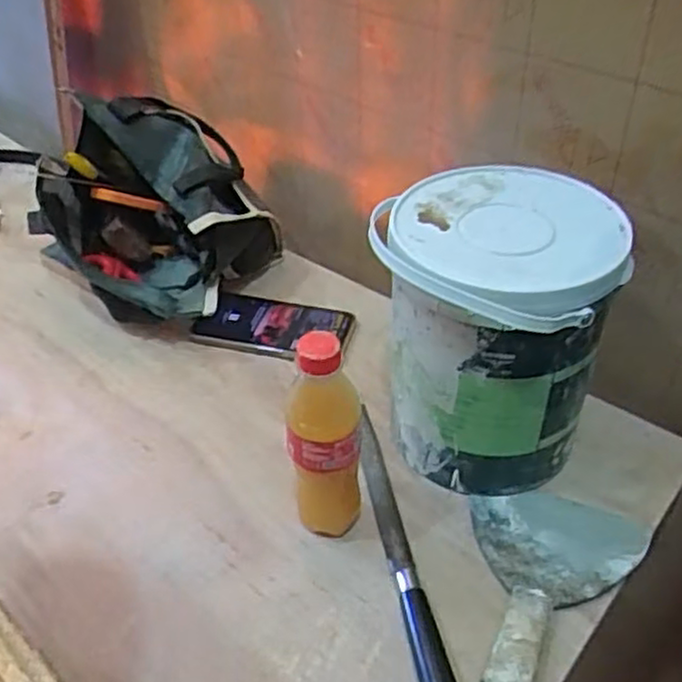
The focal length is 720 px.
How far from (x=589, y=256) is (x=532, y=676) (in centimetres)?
28.3

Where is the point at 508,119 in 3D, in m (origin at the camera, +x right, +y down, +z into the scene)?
(0.151, -0.200, 0.652)

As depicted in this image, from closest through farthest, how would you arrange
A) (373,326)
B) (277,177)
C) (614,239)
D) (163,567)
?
(614,239) → (163,567) → (373,326) → (277,177)

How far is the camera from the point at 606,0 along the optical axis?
20.70 inches

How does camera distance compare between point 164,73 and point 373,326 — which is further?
point 164,73

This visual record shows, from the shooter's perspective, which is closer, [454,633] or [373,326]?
[454,633]

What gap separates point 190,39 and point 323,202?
28.6 centimetres

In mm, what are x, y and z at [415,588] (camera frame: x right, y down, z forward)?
(55, 182, 534)

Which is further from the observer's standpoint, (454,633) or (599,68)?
(599,68)

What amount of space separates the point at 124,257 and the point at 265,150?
0.260 m

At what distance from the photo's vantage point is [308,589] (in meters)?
0.549

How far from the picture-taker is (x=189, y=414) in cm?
68.3

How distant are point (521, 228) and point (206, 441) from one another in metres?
0.333

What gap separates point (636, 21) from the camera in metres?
0.527

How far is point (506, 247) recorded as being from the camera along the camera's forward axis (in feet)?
1.677

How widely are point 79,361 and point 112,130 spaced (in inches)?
9.51

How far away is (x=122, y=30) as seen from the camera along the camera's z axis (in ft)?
3.519

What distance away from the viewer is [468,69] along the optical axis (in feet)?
2.169

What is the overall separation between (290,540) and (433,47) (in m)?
0.460

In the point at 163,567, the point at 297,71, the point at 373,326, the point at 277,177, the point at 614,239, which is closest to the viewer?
the point at 614,239

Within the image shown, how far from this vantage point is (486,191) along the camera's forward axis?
568 mm

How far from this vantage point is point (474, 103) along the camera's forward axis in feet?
2.215

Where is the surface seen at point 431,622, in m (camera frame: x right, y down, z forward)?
(0.065, 0.203, 0.522)
